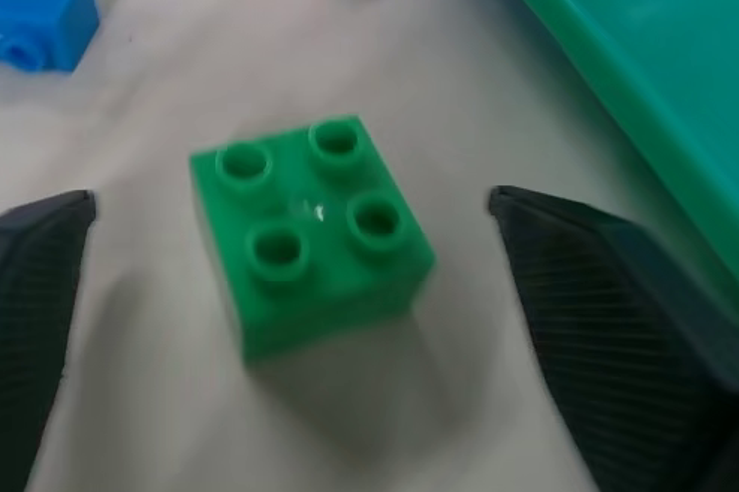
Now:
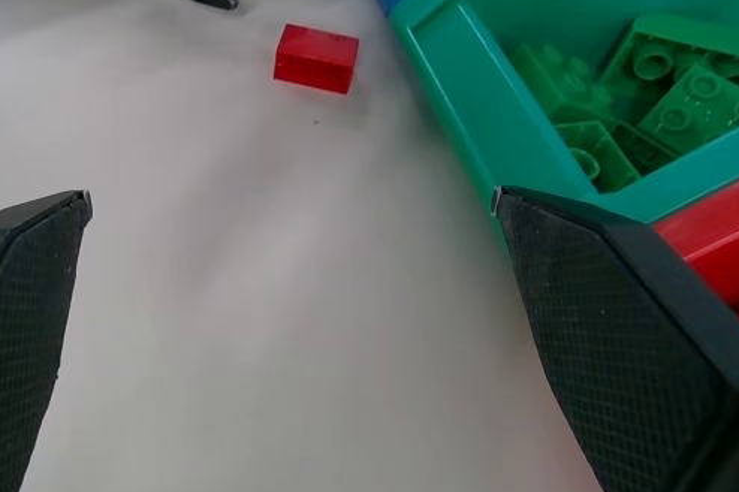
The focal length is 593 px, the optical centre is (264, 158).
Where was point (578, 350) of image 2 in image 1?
on the gripper
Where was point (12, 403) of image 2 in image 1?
on the gripper
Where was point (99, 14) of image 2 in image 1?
out of view
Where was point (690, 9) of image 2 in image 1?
out of view
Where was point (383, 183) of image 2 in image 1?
hidden
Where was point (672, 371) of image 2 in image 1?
on the gripper
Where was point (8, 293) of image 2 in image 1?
on the gripper
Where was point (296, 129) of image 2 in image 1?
hidden
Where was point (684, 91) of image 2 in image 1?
out of view
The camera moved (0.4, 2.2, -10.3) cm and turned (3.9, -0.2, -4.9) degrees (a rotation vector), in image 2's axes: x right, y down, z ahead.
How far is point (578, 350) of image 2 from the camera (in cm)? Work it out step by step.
Same point in image 1: it moves with the camera, so can't triangulate
Estimated depth: about 7.7 cm
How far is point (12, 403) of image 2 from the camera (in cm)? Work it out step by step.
Same point in image 1: it moves with the camera, so can't triangulate
Estimated depth: about 7.0 cm
